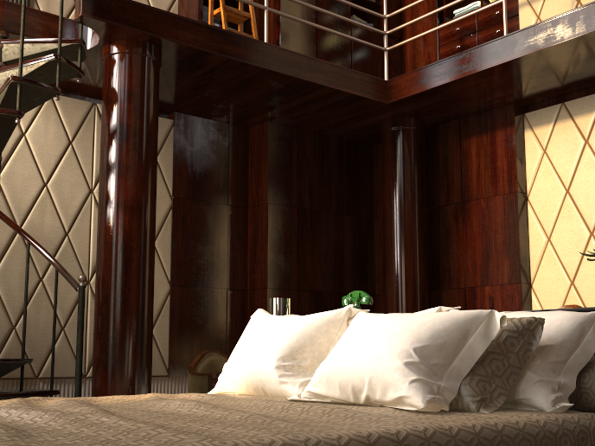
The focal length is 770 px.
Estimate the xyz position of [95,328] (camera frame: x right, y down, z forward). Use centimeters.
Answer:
(-105, 55, 396)

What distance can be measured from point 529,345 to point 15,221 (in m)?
3.45

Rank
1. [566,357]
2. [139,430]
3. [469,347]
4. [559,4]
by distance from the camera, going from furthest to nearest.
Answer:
[559,4], [566,357], [469,347], [139,430]

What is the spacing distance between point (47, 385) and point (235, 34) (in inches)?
93.1

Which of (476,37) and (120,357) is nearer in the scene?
(120,357)

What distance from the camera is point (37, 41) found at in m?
4.06

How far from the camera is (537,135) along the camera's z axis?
16.9 ft

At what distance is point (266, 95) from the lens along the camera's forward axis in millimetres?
5052

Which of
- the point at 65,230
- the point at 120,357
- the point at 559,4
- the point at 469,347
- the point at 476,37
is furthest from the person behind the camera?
the point at 476,37

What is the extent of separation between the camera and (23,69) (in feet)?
12.9

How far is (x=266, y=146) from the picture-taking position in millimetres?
5562

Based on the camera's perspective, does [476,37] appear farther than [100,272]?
Yes

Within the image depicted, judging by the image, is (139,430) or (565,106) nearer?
(139,430)

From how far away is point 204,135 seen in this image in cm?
550

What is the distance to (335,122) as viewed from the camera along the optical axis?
5633 millimetres

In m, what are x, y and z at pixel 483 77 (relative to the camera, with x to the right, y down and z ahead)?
(1.14, -0.89, 4.74)

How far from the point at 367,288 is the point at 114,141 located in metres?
2.62

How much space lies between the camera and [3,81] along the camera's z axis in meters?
3.99

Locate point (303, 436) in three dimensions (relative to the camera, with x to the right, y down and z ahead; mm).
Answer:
(11, 367, 1304)

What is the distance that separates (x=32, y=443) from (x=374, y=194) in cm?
512

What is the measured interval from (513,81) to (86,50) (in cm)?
256

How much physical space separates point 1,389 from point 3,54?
1887 mm

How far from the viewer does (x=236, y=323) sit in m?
5.45
